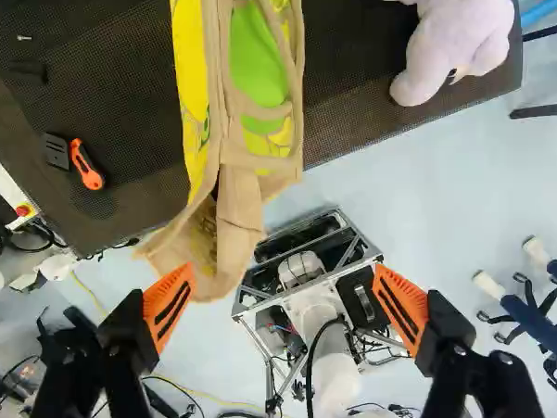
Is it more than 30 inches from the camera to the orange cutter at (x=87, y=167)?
nope

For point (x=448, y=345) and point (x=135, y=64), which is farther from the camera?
point (x=135, y=64)

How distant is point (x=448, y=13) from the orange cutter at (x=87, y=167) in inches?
26.2 inches

